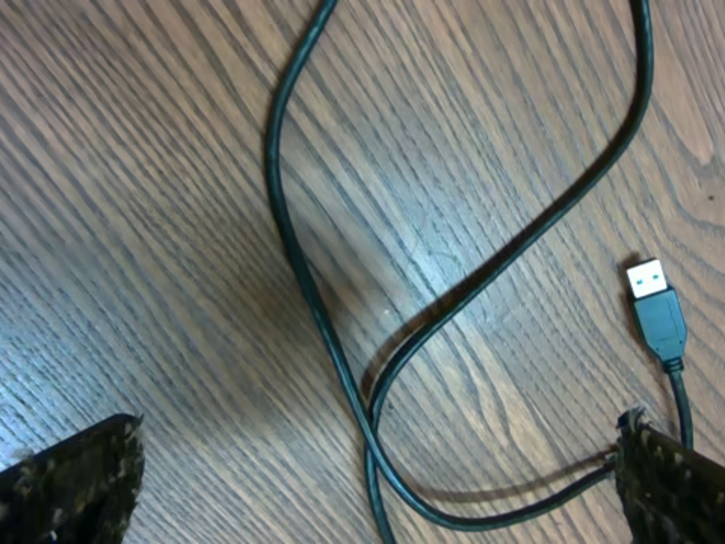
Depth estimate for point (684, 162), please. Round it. About 0.19 m.
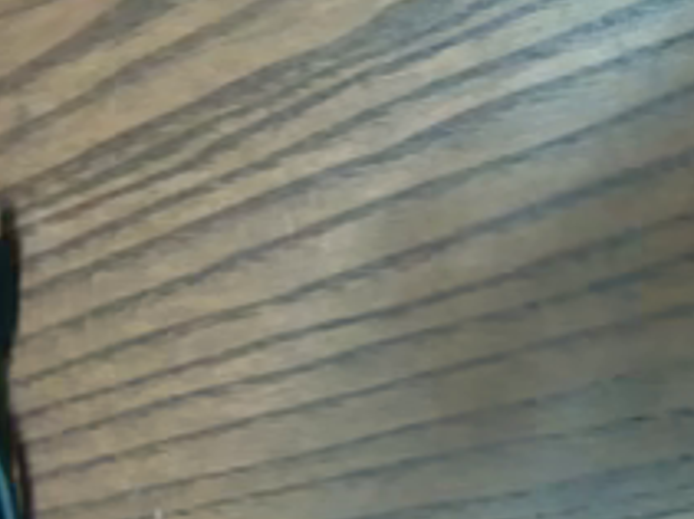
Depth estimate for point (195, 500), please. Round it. About 0.22 m.
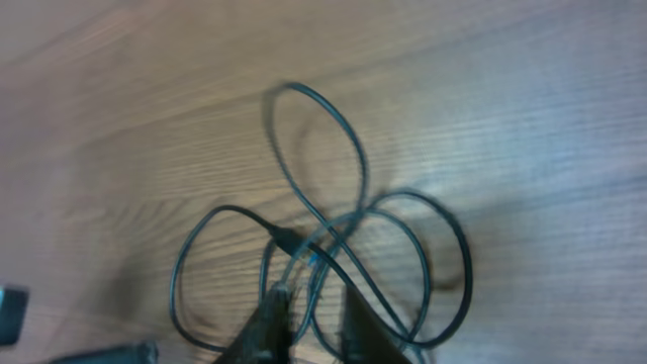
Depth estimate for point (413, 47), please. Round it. About 0.23 m.
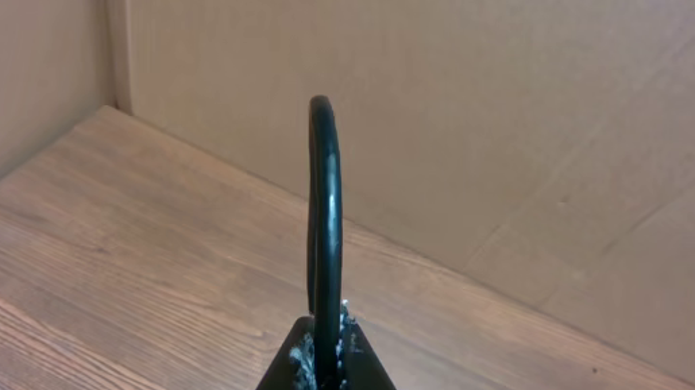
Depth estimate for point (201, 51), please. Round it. About 0.67 m.
